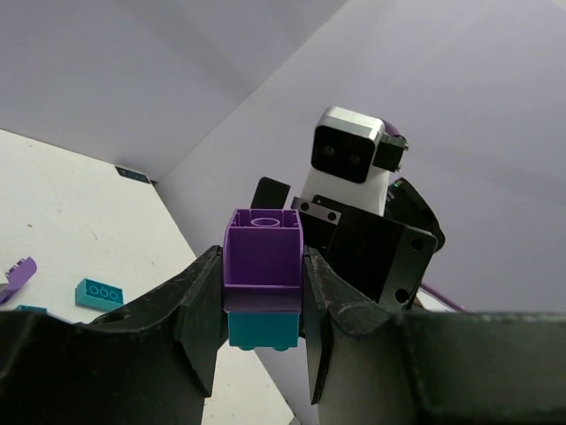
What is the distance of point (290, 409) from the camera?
0.743 metres

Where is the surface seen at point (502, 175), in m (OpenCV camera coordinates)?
(0.449, -0.079, 0.682)

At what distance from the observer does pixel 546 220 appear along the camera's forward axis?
0.647 metres

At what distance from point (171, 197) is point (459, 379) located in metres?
1.006

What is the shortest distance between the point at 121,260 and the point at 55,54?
36.0 cm

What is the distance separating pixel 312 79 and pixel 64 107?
0.558m

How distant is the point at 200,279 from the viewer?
104 mm

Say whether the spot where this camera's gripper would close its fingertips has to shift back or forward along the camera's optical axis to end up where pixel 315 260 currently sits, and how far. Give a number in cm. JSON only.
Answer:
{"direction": "back", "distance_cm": 2.5}

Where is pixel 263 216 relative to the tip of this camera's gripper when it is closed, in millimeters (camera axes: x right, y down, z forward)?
(-1, -16, 25)

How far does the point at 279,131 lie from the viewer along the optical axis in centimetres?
89.1

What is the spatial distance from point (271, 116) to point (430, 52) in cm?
39.7

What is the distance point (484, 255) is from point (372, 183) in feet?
1.880

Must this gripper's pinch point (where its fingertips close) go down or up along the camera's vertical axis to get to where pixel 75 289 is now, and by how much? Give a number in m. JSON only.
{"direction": "down", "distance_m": 0.091}

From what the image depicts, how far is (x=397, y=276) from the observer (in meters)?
0.201

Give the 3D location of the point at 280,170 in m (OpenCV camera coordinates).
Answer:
(0.011, -0.114, 0.877)

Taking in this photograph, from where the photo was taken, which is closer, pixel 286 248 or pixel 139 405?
pixel 139 405

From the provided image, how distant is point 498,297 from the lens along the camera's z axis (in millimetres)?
671

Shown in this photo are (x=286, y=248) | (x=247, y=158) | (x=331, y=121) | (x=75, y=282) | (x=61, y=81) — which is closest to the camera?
(x=286, y=248)

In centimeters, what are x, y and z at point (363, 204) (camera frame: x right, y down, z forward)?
(6.1, -0.8, 24.4)

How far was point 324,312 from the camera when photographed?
3.14 inches

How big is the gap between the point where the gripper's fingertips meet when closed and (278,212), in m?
0.031

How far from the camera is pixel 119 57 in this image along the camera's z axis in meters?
0.629

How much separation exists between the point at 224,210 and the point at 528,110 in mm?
707

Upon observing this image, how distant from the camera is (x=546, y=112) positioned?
66.5 cm

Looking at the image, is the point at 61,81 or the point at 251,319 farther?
the point at 61,81

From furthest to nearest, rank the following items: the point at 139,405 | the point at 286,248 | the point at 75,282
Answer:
the point at 75,282 → the point at 286,248 → the point at 139,405

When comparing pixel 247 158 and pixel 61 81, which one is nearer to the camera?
pixel 61 81
